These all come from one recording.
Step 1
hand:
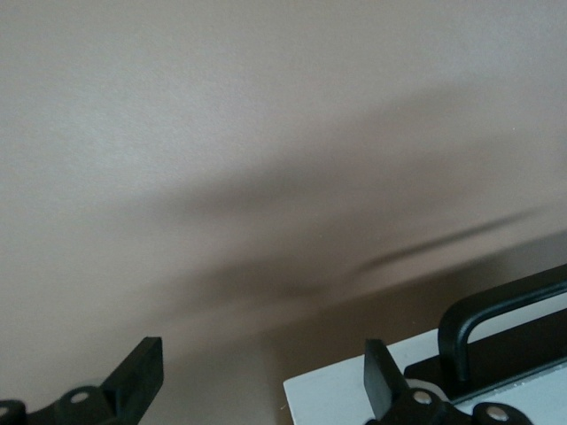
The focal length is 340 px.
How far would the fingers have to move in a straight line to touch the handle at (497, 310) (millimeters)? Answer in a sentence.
The distance separating the handle at (497, 310) from the fingertips is 106 mm.
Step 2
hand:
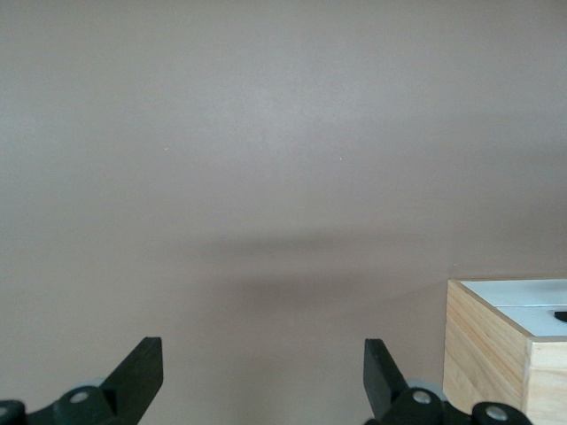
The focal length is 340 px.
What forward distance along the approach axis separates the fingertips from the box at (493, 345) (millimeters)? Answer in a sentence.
Only counting the approach direction, the box at (493, 345) is forward of the fingertip plane by 257 mm.
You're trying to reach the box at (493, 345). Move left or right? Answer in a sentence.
For alignment with the box at (493, 345), the direction of travel is right.
